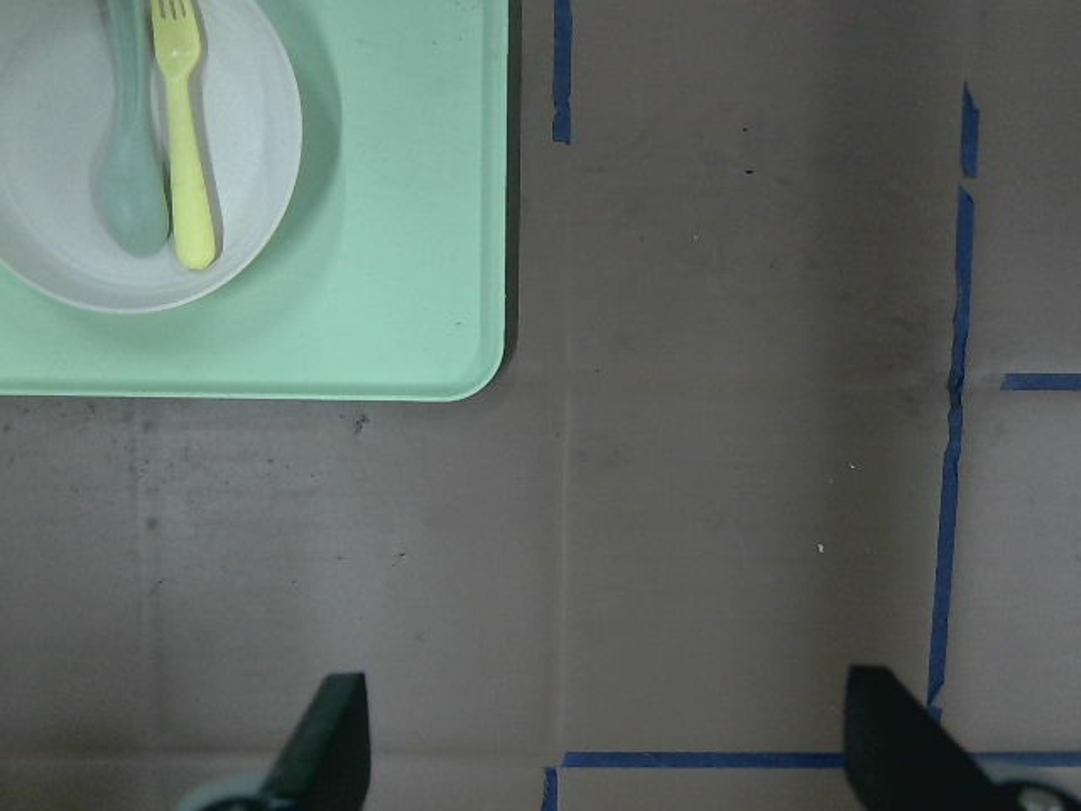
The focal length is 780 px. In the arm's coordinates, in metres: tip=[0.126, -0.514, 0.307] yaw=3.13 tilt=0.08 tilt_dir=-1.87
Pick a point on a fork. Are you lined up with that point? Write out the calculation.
Fork: pixel (178, 41)
Going straight down, the gripper lands at: (558, 489)
Error right in the picture ≈ -0.204 m
Error up in the picture ≈ 0.255 m
Picture right, in the arm's axes = (cos(yaw), sin(yaw)) = (cos(3.13), sin(3.13)) = (-1.000, 0.012)
Picture up, in the arm's axes = (-sin(yaw), cos(yaw)) = (-0.012, -1.000)
Move = error right × picture right + error up × picture up = -0.204 × (-1.000, 0.012) + 0.255 × (-0.012, -1.000) = (0.201, -0.257) m
New position = tip + move = (0.126, -0.514) + (0.201, -0.257) = (0.327, -0.771) m
Length of the move = √(0.201² + (-0.257)²) = 0.326 m
Lined up (within 0.02 m)? 0.326 ≥ 0.02, so no
